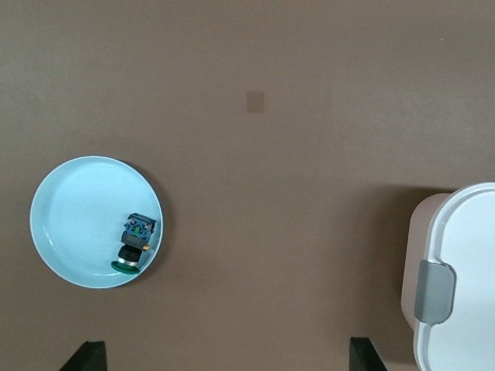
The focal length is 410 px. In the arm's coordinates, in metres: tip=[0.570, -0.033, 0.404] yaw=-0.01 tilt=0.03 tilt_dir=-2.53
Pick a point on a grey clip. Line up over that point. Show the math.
Grey clip: pixel (437, 293)
Going straight down, the gripper lands at: (256, 204)
Error right in the image ~ 0.192 m
Error up in the image ~ -0.075 m
Image right, in the arm's axes = (cos(yaw), sin(yaw)) = (cos(-0.01), sin(-0.01)) = (1.000, -0.010)
Image up, in the arm's axes = (-sin(yaw), cos(yaw)) = (0.010, 1.000)
Move = error right * image right + error up * image up = 0.192 * (1.000, -0.010) + (-0.075) * (0.010, 1.000) = (0.191, -0.077) m
New position = tip + move = (0.570, -0.033) + (0.191, -0.077) = (0.761, -0.110) m
Length of the move = sqrt(0.191**2 + (-0.077)**2) = 0.206 m
Lined up to begin with (within 0.02 m)? 0.206 >= 0.02, so no
